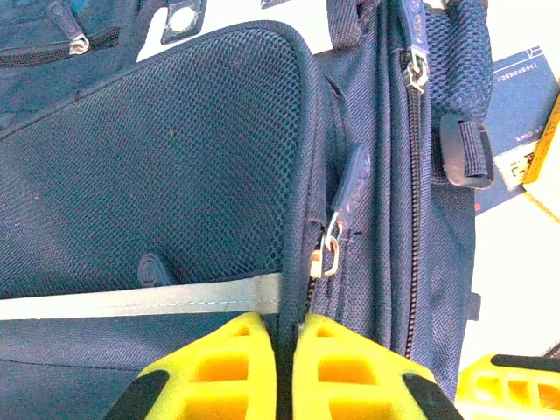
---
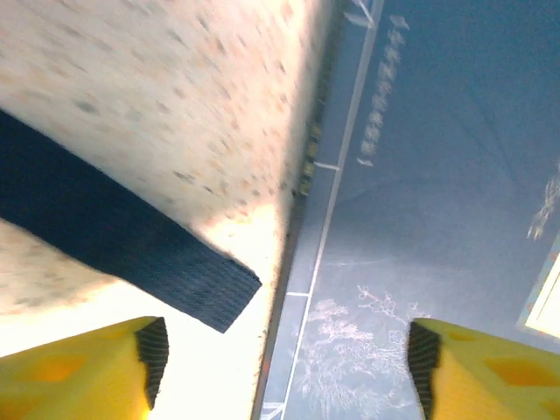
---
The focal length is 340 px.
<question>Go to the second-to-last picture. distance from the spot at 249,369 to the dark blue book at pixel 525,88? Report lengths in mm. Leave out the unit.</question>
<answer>407</answer>
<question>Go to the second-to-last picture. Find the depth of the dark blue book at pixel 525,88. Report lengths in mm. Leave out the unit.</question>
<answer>342</answer>
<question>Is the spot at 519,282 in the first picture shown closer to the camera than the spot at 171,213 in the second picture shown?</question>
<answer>No</answer>
